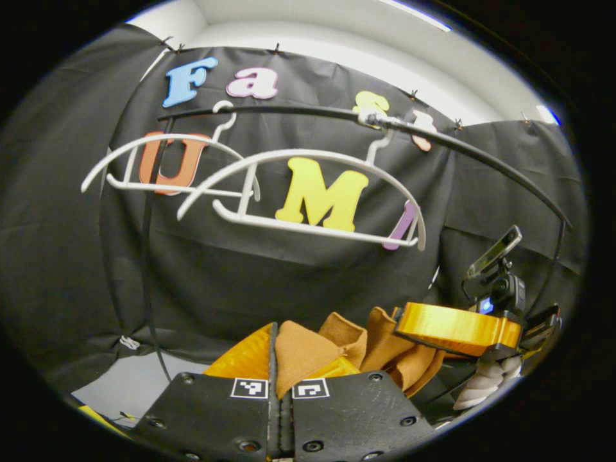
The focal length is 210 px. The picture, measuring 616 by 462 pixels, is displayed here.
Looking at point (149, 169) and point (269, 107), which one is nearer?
point (269, 107)

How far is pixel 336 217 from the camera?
0.791 meters

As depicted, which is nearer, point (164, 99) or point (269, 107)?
point (269, 107)

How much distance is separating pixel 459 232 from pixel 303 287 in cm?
81.3

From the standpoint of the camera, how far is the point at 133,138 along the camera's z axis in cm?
53.0

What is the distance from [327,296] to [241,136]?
32.13 inches

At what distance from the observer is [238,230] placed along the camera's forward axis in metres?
0.715

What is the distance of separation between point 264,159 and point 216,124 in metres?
0.673

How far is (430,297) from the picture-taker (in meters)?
0.925

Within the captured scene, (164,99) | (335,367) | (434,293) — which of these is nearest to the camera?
(335,367)

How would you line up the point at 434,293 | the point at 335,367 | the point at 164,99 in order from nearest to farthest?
the point at 335,367, the point at 164,99, the point at 434,293

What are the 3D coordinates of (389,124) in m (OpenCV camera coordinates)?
(0.103, -0.147, 0.207)

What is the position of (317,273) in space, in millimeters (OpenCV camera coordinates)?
(39, 196, 825)

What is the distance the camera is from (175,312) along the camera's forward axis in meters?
0.749

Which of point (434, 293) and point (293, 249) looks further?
point (434, 293)

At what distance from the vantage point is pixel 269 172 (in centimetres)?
70.8

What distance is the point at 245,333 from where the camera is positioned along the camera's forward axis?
2.810 feet

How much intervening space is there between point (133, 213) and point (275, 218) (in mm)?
609

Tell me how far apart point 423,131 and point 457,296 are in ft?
3.173

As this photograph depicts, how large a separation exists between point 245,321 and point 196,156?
2.710 feet

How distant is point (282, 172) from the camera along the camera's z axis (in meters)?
0.718

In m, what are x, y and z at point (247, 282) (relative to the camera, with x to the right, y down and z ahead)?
(-0.237, 0.229, 0.772)

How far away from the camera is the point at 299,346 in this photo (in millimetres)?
98
